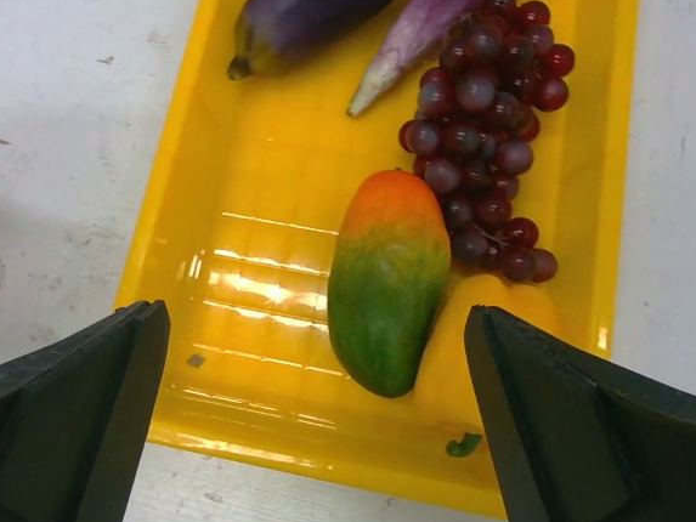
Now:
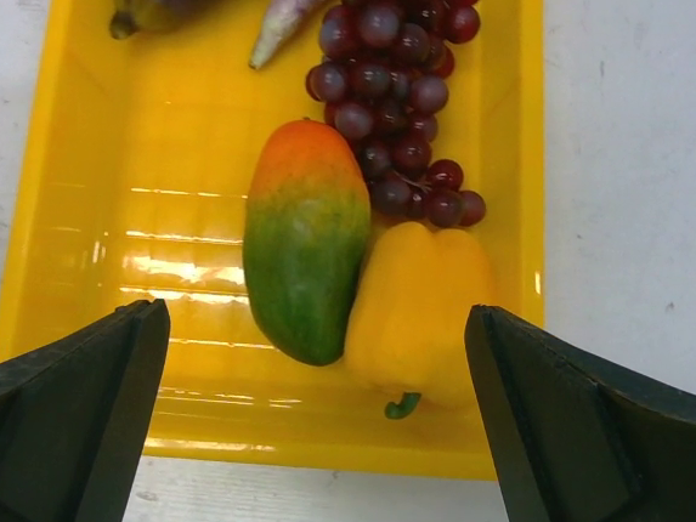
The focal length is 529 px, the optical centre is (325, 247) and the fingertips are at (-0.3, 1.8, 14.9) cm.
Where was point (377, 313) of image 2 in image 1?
[449, 356]
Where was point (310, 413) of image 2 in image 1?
[373, 440]
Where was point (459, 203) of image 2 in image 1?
[533, 260]
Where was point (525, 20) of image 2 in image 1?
[614, 97]
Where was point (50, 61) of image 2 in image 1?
[181, 97]
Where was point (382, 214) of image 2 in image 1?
[459, 263]
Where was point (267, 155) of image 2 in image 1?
[361, 200]
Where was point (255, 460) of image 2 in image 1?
[316, 477]
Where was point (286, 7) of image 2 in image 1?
[387, 64]
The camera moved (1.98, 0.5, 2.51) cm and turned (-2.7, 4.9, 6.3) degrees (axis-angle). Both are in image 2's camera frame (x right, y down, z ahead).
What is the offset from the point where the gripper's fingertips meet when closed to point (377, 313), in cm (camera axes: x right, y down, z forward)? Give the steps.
Same point in image 1: (449, 356)
Lens distortion: small
Corrected for the turn = (449, 356) rotated by (2.7, -4.9, -6.3) degrees = (411, 317)
Shift in x = 411 - 377 = 34 px
Pixels from centre = 411 - 325 = 86 px
Depth = (focal length * move right - pixels from centre * move ahead) / shift = (529 * 1.98 - 86 * 2.51) / 34 = (1047.42 - 215.86) / 34 = 831.56 / 34 = 24.5 cm
Right of the camera = (x - centre x) * depth / focal length = (377 - 325) * 24.5 / 529 = 2.4 cm
Down from the camera = (y - centre y) * depth / focal length = (313 - 247) * 24.5 / 529 = 3.1 cm
Offset = (right, down, depth) - fingertips = (2.4, 3.1, 24.5) - (-0.3, 1.8, 14.9) = (2.7, 1.3, 9.6) cm
Would the fingertips close on that exact spot? no
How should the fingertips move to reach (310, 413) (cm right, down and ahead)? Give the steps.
Same point in image 1: (373, 440)
Lens distortion: small
Corrected for the turn = (373, 440) rotated by (2.7, -4.9, -6.3) degrees = (346, 407)
Shift in x = 346 - 310 = 36 px
Pixels from centre = 346 - 325 = 21 px
Depth = (focal length * move right - pixels from centre * move ahead) / shift = (529 * 1.98 - 21 * 2.51) / 36 = (1047.42 - 52.71) / 36 = 994.71 / 36 = 27.6 cm
Right of the camera = (x - centre x) * depth / focal length = (310 - 325) * 27.6 / 529 = -0.8 cm
Down from the camera = (y - centre y) * depth / focal length = (413 - 247) * 27.6 / 529 = 8.7 cm
Offset = (right, down, depth) - fingertips = (-0.8, 8.7, 27.6) - (-0.3, 1.8, 14.9) = (-0.5, 6.9, 12.7) cm
Would the fingertips close on that exact spot? no
